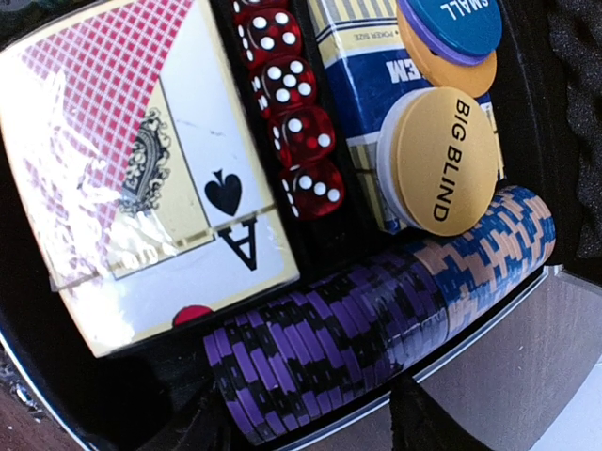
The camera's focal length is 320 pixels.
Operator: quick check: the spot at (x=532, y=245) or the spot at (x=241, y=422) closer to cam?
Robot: the spot at (x=241, y=422)
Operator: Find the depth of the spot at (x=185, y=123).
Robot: 2.8 inches
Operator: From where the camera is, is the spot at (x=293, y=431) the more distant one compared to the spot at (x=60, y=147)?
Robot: yes
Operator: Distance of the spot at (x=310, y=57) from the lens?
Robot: 3.5 inches
